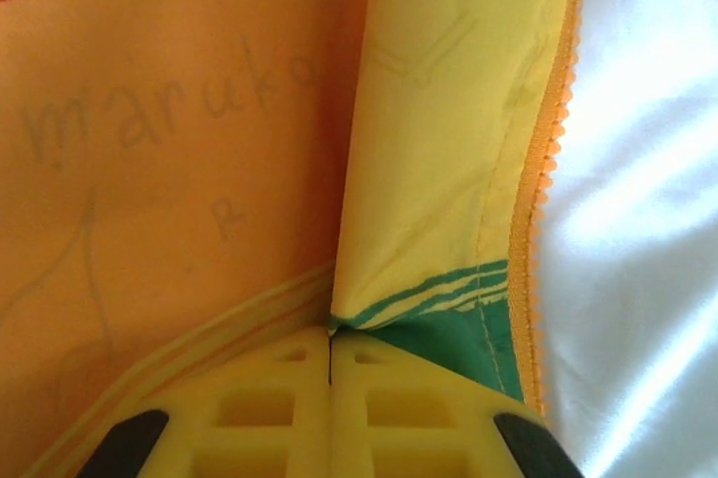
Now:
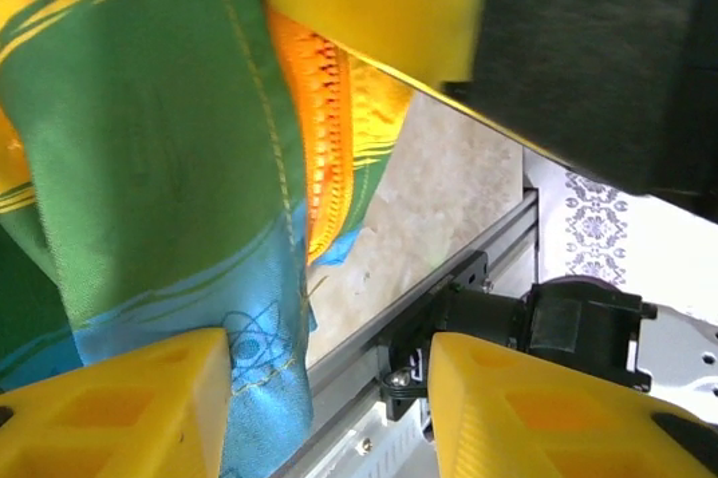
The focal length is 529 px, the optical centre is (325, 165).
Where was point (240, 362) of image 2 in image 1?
moved
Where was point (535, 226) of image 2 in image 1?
out of view
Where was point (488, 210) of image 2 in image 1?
out of view
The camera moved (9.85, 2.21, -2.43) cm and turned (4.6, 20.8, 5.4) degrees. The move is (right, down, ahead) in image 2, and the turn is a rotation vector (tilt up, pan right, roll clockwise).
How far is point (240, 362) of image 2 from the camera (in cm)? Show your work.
In image 1: it moved, so can't triangulate
Depth by eye ≈ 9.5 cm
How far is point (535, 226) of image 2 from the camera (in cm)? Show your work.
In image 1: out of view, so can't triangulate
Depth by eye ≈ 68.5 cm
